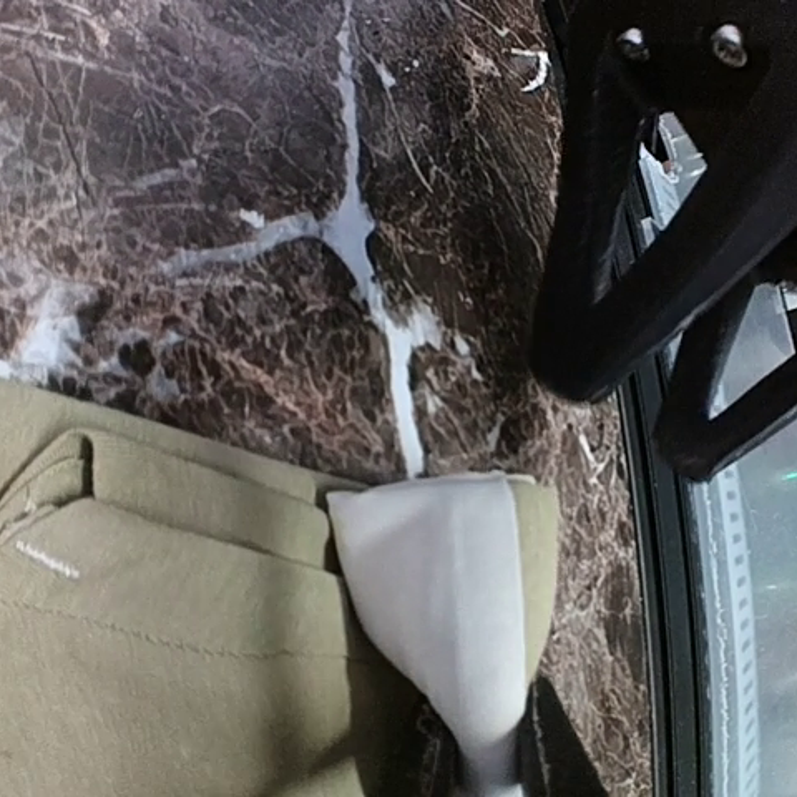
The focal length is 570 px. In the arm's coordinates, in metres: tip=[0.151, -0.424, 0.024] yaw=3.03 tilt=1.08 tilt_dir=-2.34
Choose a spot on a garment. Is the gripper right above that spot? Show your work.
Garment: pixel (161, 643)
Going straight down, the gripper lands at: (431, 694)
Gap right in the image ≈ -0.055 m
Gap up in the image ≈ 0.011 m
Image right, in the arm's axes = (cos(yaw), sin(yaw)) = (cos(3.03), sin(3.03)) = (-0.994, 0.111)
Image up, in the arm's axes = (-sin(yaw), cos(yaw)) = (-0.111, -0.994)
Move = gap right * image right + gap up * image up = -0.055 * (-0.994, 0.111) + 0.011 * (-0.111, -0.994) = (0.053, -0.017) m
New position = tip + move = (0.151, -0.424) + (0.053, -0.017) = (0.204, -0.441) m
Distance to move = sqrt(0.053^2 + (-0.017)^2) = 0.056 m
Lined up (within 0.02 m)? 0.056 >= 0.02, so no
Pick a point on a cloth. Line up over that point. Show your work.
Cloth: pixel (430, 552)
Going straight down, the gripper lands at: (431, 694)
Gap right in the image ≈ -0.020 m
Gap up in the image ≈ 0.027 m
Image right, in the arm's axes = (cos(yaw), sin(yaw)) = (cos(3.03), sin(3.03)) = (-0.994, 0.111)
Image up, in the arm's axes = (-sin(yaw), cos(yaw)) = (-0.111, -0.994)
Move = gap right * image right + gap up * image up = -0.020 * (-0.994, 0.111) + 0.027 * (-0.111, -0.994) = (0.017, -0.029) m
New position = tip + move = (0.151, -0.424) + (0.017, -0.029) = (0.168, -0.453) m
Distance to move = sqrt(0.017^2 + (-0.029)^2) = 0.034 m
Lined up already (within 0.02 m)? 0.034 >= 0.02, so no
